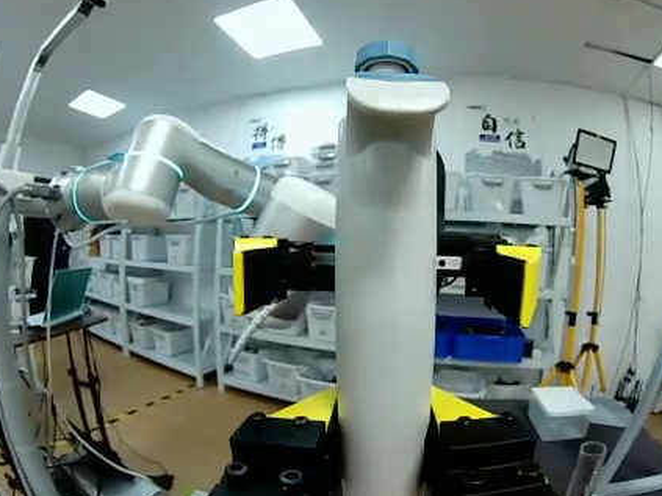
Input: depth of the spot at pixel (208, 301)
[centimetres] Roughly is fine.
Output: Approx. 281 centimetres.
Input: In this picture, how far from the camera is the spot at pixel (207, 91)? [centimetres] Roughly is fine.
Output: Approx. 290 centimetres.
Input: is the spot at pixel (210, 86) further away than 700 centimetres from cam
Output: No.
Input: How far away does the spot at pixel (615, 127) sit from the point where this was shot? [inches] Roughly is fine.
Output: Approx. 71 inches.
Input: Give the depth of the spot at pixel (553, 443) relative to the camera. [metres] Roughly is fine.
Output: Approx. 0.42 metres.
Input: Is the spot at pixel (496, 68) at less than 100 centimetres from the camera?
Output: No.
